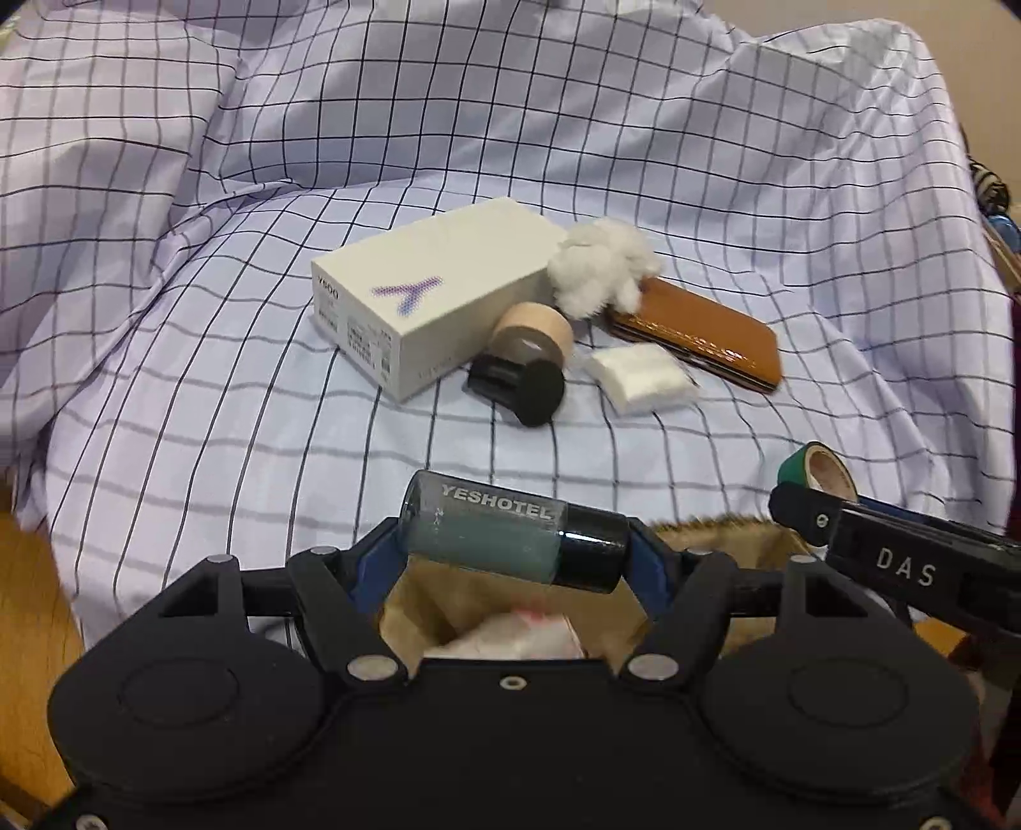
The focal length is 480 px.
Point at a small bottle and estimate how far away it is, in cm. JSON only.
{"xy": [511, 534], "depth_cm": 12.8}
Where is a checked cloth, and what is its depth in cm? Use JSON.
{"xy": [256, 415], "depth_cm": 24.8}
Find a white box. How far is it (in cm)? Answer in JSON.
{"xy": [428, 291], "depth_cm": 26.1}
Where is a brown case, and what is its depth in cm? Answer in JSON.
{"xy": [709, 336], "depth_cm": 35.0}
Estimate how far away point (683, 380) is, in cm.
29.8
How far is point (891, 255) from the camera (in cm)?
35.3
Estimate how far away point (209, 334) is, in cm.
27.8
